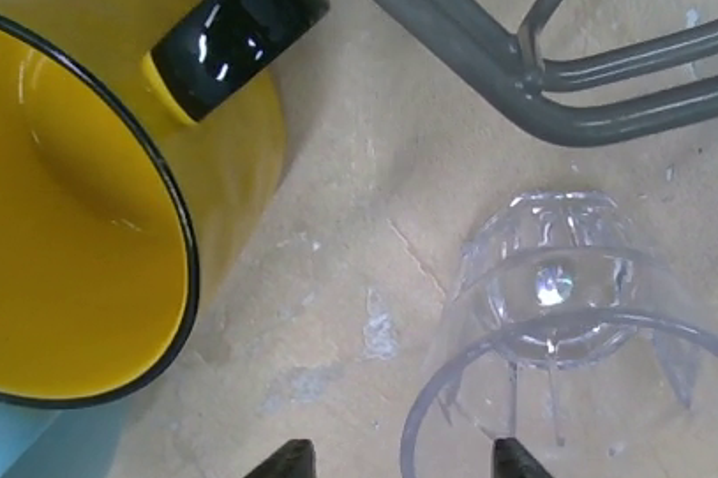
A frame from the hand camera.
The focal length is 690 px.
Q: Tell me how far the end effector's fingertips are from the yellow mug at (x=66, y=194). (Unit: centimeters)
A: 13.8 cm
